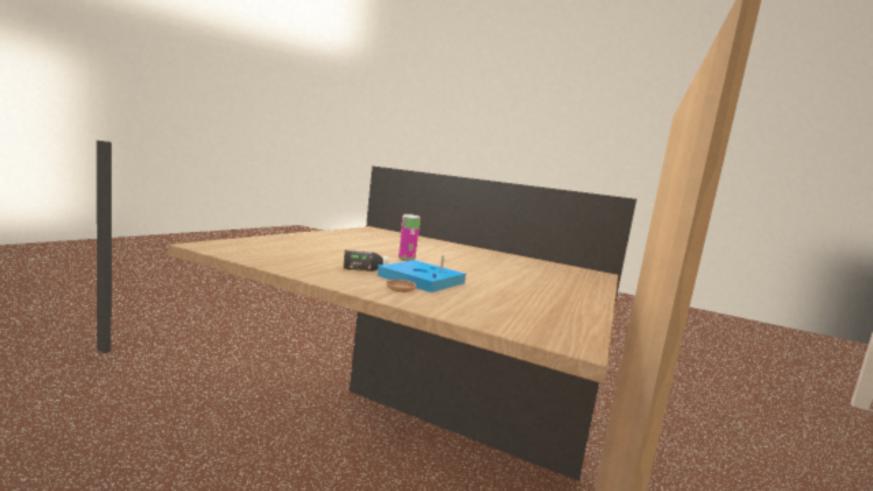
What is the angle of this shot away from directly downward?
approx. 81°

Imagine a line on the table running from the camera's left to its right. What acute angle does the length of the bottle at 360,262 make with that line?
approx. 14°

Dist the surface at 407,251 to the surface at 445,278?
approx. 0.288 metres

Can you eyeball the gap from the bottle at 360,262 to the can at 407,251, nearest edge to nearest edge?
approx. 0.156 metres

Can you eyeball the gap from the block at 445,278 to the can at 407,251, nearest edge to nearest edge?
approx. 0.098 metres

